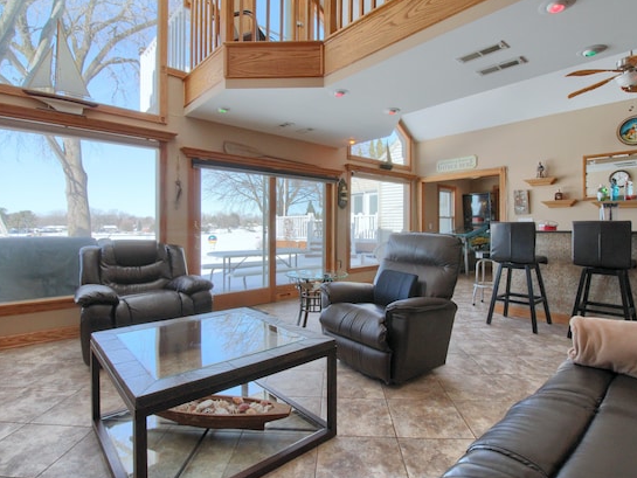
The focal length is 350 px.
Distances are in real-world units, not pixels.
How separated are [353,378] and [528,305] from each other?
8.88ft

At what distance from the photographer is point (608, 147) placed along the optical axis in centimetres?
495

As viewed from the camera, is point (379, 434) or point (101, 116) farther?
point (101, 116)

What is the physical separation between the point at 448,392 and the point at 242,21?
12.1ft

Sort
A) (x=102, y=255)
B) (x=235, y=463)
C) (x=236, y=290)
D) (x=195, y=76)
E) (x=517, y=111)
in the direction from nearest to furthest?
(x=235, y=463) → (x=102, y=255) → (x=195, y=76) → (x=236, y=290) → (x=517, y=111)

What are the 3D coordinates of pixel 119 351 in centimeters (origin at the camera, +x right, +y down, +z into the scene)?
(-95, 54, 166)

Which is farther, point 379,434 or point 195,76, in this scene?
point 195,76

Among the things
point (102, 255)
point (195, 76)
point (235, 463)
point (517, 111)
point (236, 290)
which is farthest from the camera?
point (517, 111)

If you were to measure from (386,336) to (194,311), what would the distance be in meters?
1.75

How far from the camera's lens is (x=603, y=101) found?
4.93 metres

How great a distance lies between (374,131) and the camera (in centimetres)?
476

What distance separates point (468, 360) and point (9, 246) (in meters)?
4.21

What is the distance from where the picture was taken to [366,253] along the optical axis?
6.33m

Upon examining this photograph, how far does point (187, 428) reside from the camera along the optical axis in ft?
6.04

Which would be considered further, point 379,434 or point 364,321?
point 364,321

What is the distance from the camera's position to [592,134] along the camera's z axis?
5075mm

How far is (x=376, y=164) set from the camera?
6343 mm

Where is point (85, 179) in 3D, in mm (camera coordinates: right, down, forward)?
(-2428, -623, 3608)

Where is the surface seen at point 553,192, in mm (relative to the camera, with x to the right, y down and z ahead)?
(3646, -727, 5454)

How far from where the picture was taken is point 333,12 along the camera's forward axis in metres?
3.19

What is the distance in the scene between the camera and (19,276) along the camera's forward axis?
3.27 meters

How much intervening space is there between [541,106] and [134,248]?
19.8ft

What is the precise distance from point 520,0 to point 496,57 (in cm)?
71
